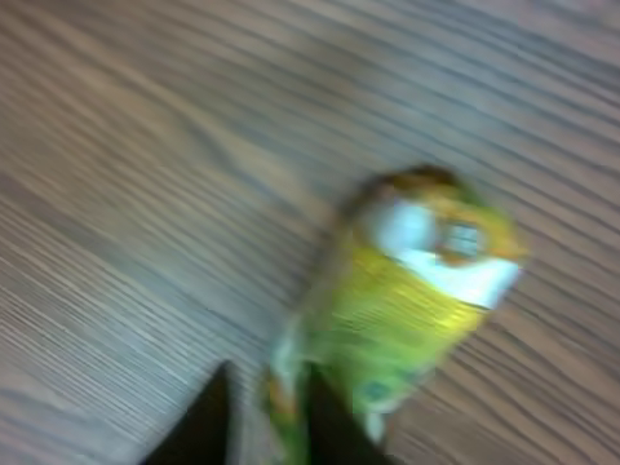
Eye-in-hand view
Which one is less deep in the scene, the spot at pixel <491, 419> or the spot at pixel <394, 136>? spot at pixel <394, 136>
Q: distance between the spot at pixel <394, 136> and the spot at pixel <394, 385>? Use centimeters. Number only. 9.3
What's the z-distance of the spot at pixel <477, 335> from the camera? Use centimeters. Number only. 18.4
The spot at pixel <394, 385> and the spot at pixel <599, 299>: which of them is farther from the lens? spot at pixel <599, 299>
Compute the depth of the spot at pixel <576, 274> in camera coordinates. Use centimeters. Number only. 17.6
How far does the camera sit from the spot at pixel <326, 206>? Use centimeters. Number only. 17.3
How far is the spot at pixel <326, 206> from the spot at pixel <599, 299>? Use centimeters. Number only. 11.5
